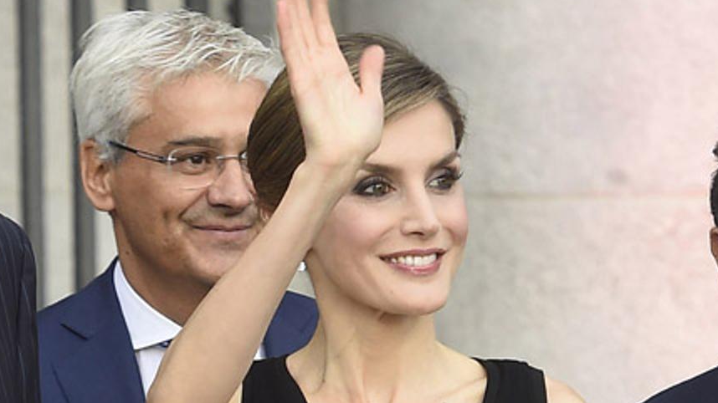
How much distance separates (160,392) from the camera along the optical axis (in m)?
5.66

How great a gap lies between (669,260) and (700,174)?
0.79ft

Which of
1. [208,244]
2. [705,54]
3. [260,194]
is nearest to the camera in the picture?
[260,194]

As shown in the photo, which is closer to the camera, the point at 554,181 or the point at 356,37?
the point at 356,37

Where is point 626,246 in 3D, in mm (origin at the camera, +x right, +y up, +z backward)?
(672, -112, -10634)

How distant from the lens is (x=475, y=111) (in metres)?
10.9

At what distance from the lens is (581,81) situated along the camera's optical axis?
10.7 metres

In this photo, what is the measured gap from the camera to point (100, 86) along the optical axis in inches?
311

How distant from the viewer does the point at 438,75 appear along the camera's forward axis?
20.9 feet

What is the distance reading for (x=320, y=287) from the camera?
20.4 feet

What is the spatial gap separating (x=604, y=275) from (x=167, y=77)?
3106 mm

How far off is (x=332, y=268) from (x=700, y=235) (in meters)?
4.51

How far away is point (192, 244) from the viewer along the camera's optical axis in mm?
7749

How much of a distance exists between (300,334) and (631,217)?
2767 mm

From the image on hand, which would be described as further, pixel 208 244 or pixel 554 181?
pixel 554 181

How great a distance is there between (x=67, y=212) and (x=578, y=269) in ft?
5.71

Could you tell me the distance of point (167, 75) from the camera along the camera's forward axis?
7752 millimetres

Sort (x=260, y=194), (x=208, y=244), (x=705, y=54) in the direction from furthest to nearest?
(x=705, y=54)
(x=208, y=244)
(x=260, y=194)

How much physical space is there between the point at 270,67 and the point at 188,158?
0.89 feet

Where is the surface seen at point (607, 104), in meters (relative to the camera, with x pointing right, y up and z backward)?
(0.63, 0.24, -10.64)

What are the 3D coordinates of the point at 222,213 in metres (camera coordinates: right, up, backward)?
(-0.25, -0.02, -7.75)

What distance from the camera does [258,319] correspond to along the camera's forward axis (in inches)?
221
